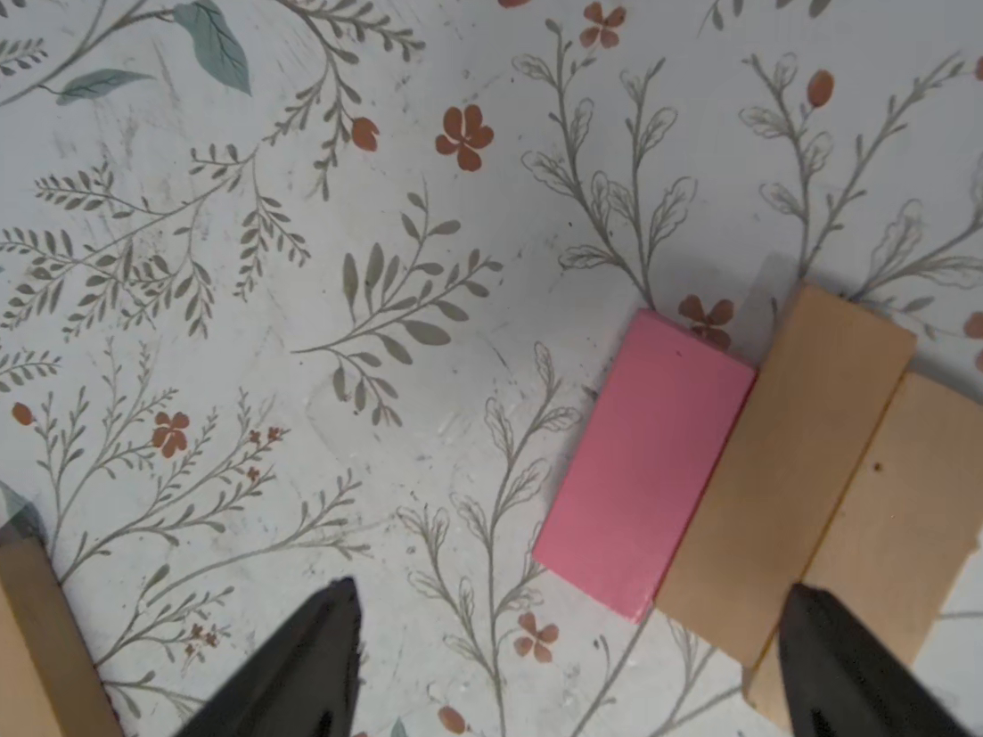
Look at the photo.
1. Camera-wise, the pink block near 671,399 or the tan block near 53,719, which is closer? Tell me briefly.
The pink block is nearer the lens.
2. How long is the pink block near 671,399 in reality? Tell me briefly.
Approximately 6.1cm.
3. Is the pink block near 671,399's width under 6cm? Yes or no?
Yes
